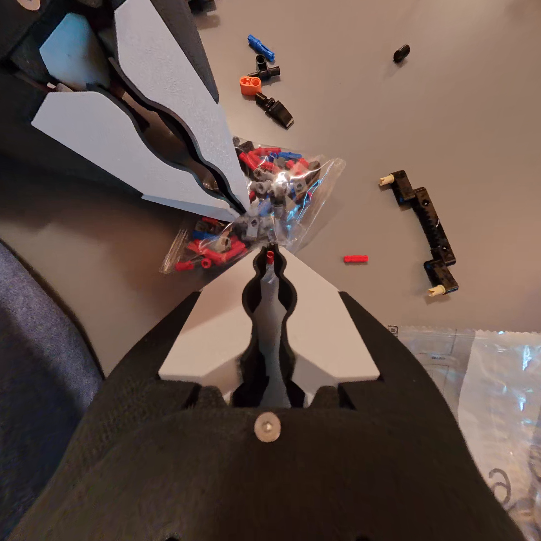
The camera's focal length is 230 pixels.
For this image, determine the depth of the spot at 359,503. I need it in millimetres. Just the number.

40

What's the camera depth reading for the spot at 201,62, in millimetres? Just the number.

97

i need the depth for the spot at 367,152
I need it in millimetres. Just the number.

162

